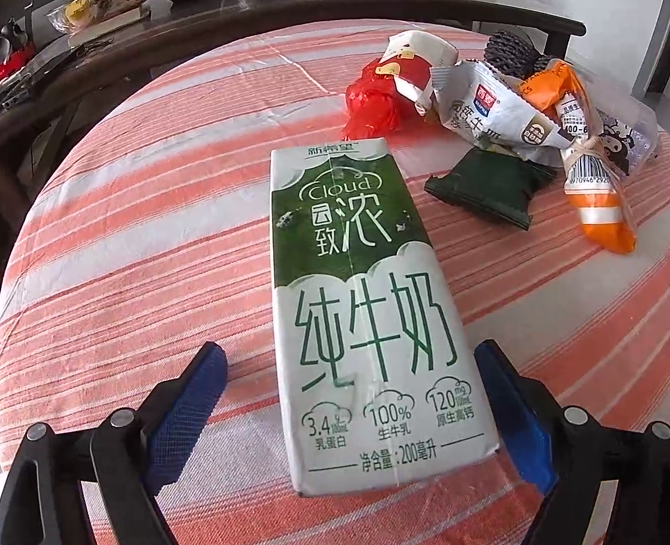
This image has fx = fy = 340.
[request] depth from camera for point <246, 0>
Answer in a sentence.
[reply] The depth is 39.1 cm.
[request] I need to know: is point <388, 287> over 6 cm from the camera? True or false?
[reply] True
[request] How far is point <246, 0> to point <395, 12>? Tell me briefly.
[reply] Close to 23.0 cm.
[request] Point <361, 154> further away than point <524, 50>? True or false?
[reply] False
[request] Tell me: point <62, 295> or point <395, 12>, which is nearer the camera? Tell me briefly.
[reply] Point <62, 295>, by the look of it.
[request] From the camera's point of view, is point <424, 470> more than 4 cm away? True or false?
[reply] True
